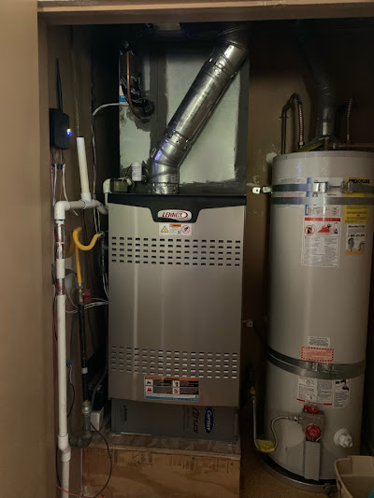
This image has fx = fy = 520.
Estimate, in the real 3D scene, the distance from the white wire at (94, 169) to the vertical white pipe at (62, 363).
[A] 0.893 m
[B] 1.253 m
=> [A] 0.893 m
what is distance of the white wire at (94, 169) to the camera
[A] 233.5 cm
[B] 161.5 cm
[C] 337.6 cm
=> [A] 233.5 cm
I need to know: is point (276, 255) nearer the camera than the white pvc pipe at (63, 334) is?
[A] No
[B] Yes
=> [A] No
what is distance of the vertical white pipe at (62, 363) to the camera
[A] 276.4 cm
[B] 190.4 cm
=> [B] 190.4 cm
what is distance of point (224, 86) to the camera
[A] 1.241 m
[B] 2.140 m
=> [B] 2.140 m
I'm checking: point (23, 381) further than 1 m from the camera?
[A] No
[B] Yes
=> [B] Yes
